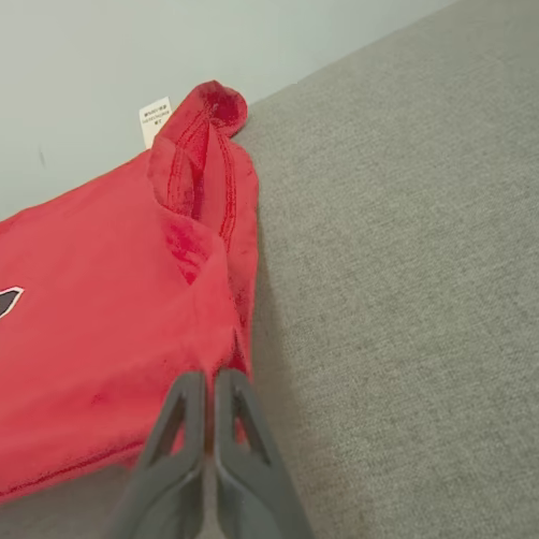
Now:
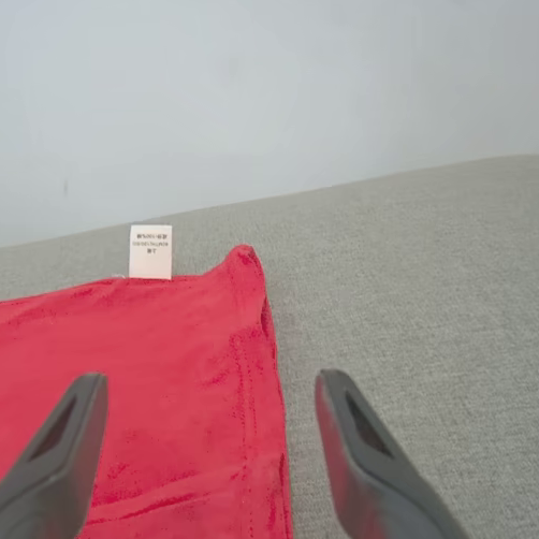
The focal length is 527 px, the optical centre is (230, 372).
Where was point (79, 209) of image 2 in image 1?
[61, 177]
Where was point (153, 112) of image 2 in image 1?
[103, 45]
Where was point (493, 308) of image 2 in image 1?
[534, 165]
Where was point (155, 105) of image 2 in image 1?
[103, 37]
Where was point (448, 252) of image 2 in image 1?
[465, 109]
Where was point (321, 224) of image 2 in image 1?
[307, 119]
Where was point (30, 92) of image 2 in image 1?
out of view
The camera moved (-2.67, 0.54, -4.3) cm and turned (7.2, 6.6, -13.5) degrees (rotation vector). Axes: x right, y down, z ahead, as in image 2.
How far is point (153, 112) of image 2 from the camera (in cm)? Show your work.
Match in image 1: (103, 45)
Lens distortion: small
Without the rotation = (103, 45) rotated by (-7.2, -6.6, 13.5) degrees = (119, 97)
Parallax in x = 119 - 153 = -34 px
Pixels from centre = 119 - 230 = -111 px
Depth = (focal length * move right - pixels from centre * move ahead) / parallax = (527 * (-2.67) - (-111) * (-4.3)) / (-34) = (-1407.09 - 477.3) / (-34) = -1884.39 / (-34) = 55.4 cm
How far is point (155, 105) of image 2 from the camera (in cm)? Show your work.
Match in image 1: (103, 37)
Lens distortion: small
Without the rotation = (103, 37) rotated by (-7.2, -6.6, 13.5) degrees = (121, 90)
Parallax in x = 121 - 155 = -34 px
Pixels from centre = 121 - 230 = -109 px
Depth = (focal length * move right - pixels from centre * move ahead) / parallax = (527 * (-2.67) - (-109) * (-4.3)) / (-34) = (-1407.09 - 468.7) / (-34) = -1875.79 / (-34) = 55.2 cm
